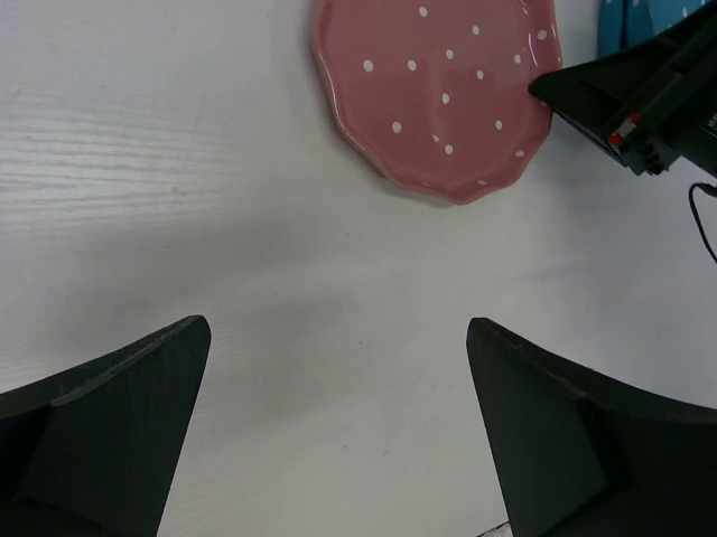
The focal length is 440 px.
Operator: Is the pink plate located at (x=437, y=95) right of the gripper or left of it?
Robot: Right, that's it.
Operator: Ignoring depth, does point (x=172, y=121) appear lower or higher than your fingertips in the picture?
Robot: In the picture, point (x=172, y=121) appears higher than the fingertips.
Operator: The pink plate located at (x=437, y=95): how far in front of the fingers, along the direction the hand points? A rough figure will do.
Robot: Roughly 20 cm.
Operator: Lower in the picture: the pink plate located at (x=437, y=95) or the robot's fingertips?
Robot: In the picture, the robot's fingertips appear lower than the pink plate located at (x=437, y=95).
